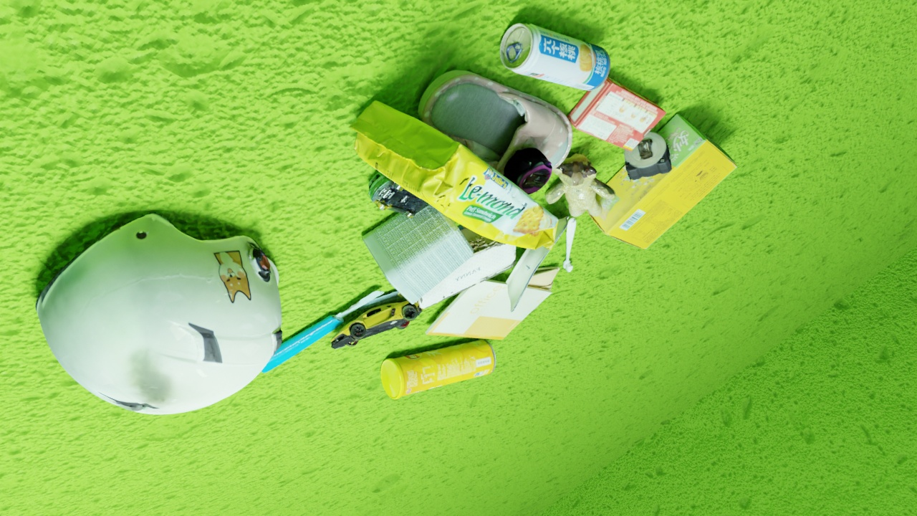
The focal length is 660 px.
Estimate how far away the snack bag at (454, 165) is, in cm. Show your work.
Opposite edges: (357, 117), (552, 245)
Actual size: about 26.3 cm
Size in pixels = sqrt((552 - 357)^2 + (245 - 117)^2) = 233 px
Distance from the camera = focal length * actual size / size in pixels = 660 * 26.3 / 233 = 74.5 cm
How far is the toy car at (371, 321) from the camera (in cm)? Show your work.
Opposite edges: (331, 341), (421, 311)
Actual size: about 14.4 cm
Size in pixels = sqrt((421 - 331)^2 + (341 - 311)^2) = 95 px
Distance from the camera = focal length * actual size / size in pixels = 660 * 14.4 / 95 = 100.0 cm
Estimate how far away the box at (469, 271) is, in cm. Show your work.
Opposite edges: (470, 230), (423, 308)
Actual size: about 13.4 cm
Size in pixels = sqrt((470 - 423)^2 + (308 - 230)^2) = 91 px
Distance from the camera = focal length * actual size / size in pixels = 660 * 13.4 / 91 = 97.2 cm
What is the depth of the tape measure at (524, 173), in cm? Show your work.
Opposite edges: (511, 155), (546, 182)
Actual size: about 5.4 cm
Size in pixels = sqrt((546 - 511)^2 + (182 - 155)^2) = 44 px
Distance from the camera = focal length * actual size / size in pixels = 660 * 5.4 / 44 = 81.0 cm
